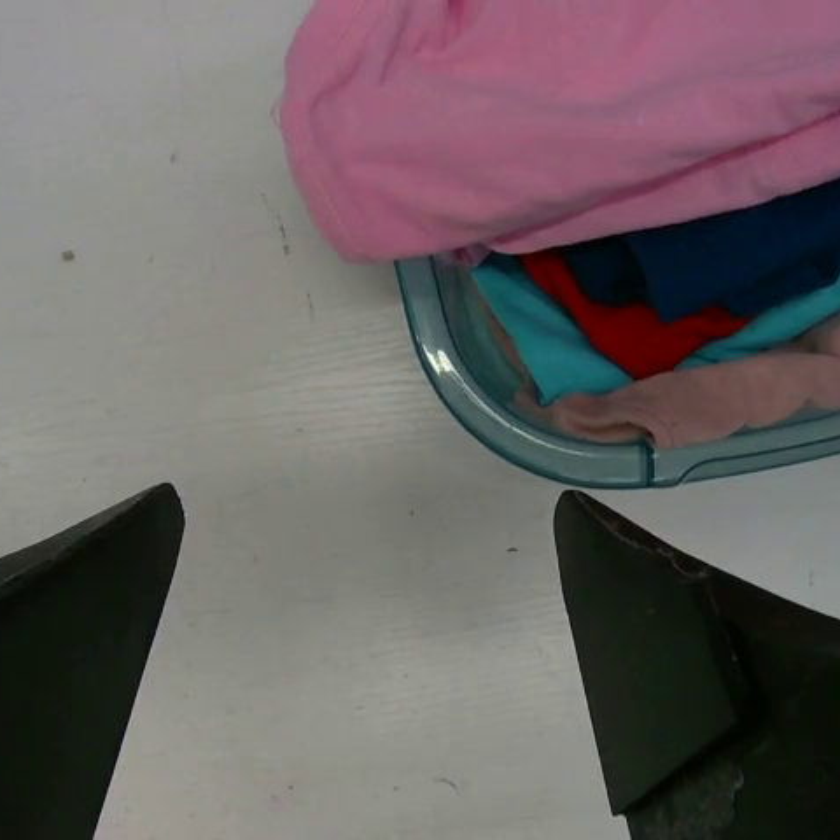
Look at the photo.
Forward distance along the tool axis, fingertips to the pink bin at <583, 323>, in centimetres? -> No pink bin in this image.
